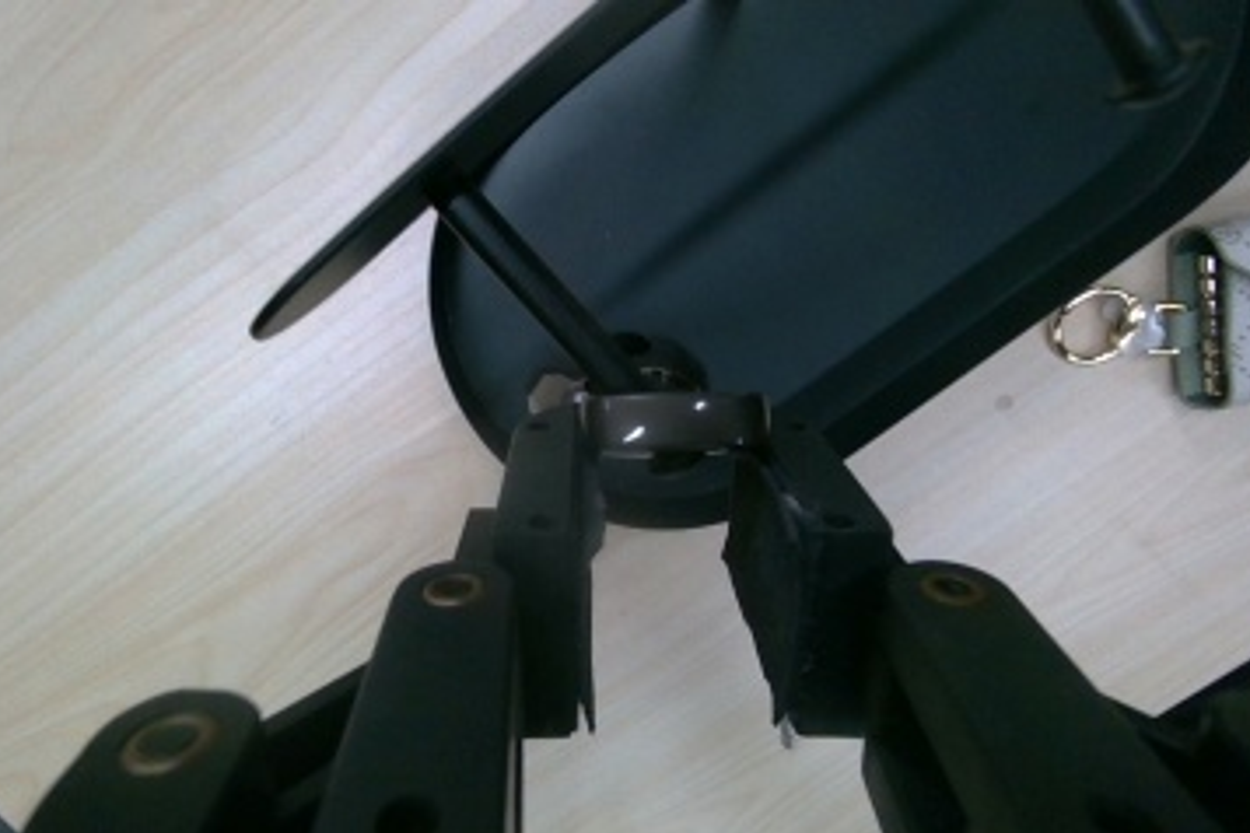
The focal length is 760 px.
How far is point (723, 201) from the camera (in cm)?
25.4
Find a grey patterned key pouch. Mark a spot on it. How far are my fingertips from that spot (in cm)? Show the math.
Where the fingertips would meet: pixel (653, 470), depth: about 11.4 cm
Grey patterned key pouch: pixel (1241, 327), depth: about 25.0 cm
Forward = object depth - fingertip depth = 25.0 - 11.4 = 13.6 cm
Right of the fingertips: about 20.7 cm
Down from the fingertips: about -3.9 cm
Total distance = sqrt(forward^2 + right^2 + down^2) = sqrt(13.6^2 + 20.7^2 + (-3.9)^2) = 25.1 cm
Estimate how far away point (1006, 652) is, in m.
0.062
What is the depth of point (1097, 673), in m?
0.300
